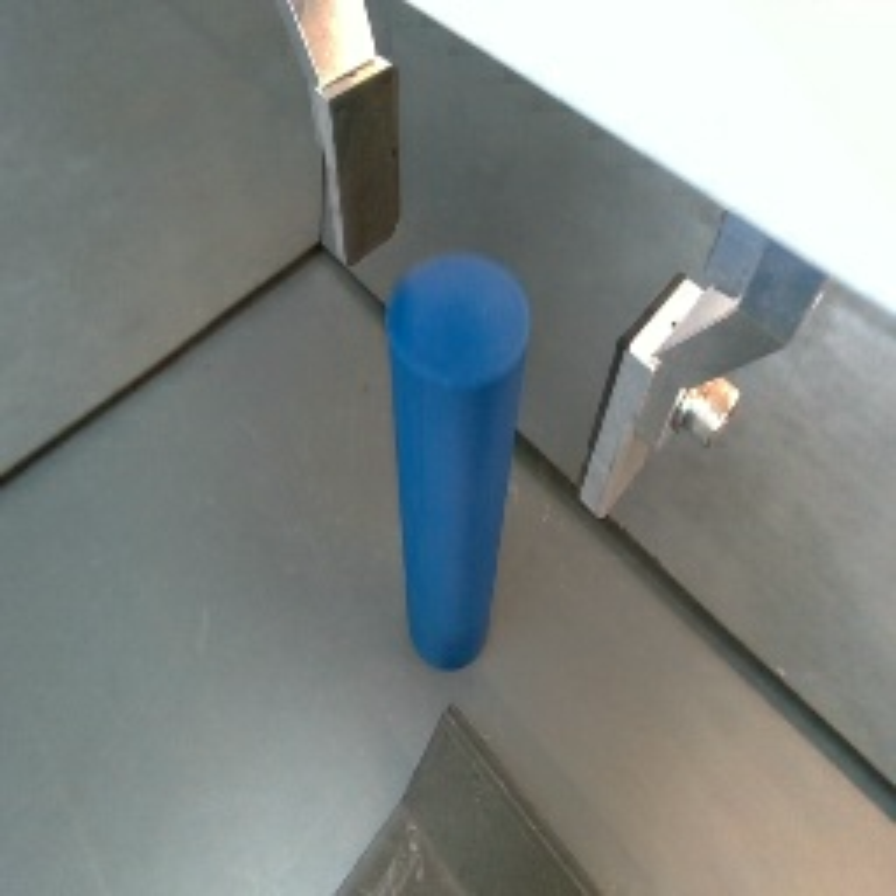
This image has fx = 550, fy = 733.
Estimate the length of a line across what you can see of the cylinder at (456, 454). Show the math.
Physical size: about 14.9 cm
Edge pixels: (456, 257), (456, 666)
Size in the image = 666 - 257 = 409 px
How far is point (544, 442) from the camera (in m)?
0.31
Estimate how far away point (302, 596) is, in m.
0.28
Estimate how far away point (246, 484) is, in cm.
31.0
